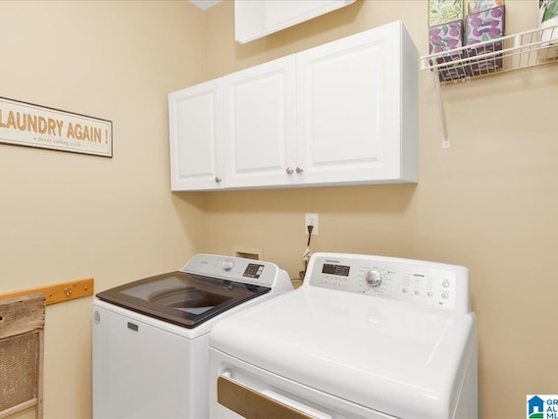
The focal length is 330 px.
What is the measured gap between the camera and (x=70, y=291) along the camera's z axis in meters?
1.59

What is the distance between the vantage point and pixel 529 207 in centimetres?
129

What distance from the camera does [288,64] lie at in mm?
1534

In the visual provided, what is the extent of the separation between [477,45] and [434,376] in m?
1.07

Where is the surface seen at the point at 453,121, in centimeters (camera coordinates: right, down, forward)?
(76, -39, 143)

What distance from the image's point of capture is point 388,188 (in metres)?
1.61

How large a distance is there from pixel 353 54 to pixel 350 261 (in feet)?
2.85

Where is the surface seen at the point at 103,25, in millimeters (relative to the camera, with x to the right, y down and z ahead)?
(-933, -980, 1725)

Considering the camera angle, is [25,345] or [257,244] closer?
[25,345]

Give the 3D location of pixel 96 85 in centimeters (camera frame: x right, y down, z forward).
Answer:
(-95, -65, 170)

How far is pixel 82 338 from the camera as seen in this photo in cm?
165

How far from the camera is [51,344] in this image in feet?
5.05

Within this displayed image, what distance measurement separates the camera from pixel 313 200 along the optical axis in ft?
6.06

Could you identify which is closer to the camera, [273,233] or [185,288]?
[185,288]

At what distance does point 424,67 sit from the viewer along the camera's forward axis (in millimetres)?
1290

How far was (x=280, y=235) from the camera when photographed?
1968 millimetres

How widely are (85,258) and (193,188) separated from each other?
672mm

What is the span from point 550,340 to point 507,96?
962 mm

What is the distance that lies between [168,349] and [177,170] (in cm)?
116

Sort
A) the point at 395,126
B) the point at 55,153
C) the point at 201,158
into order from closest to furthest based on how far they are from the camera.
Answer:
the point at 395,126 → the point at 55,153 → the point at 201,158

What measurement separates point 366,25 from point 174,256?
1728 mm

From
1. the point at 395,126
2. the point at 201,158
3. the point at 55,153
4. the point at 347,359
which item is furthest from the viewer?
the point at 201,158
